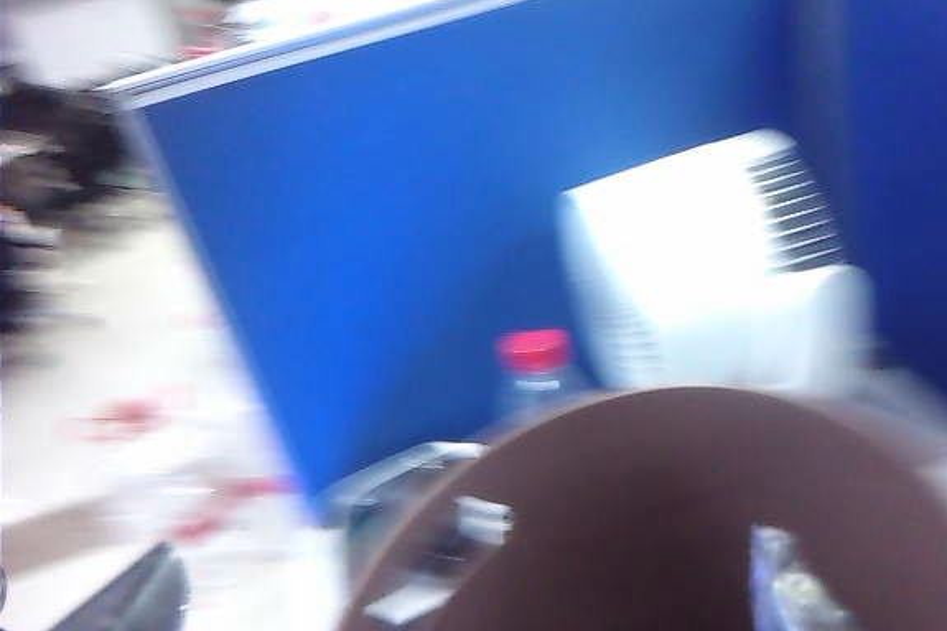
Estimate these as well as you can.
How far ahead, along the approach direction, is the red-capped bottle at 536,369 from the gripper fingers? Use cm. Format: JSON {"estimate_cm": 35.9}
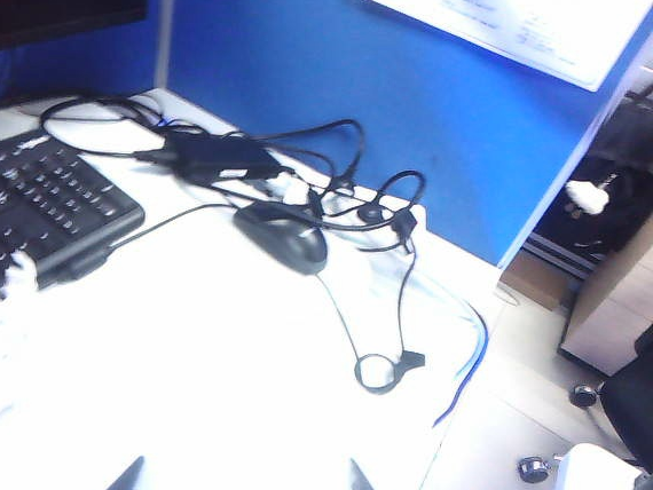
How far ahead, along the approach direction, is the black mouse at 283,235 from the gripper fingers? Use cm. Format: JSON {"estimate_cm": 37.9}
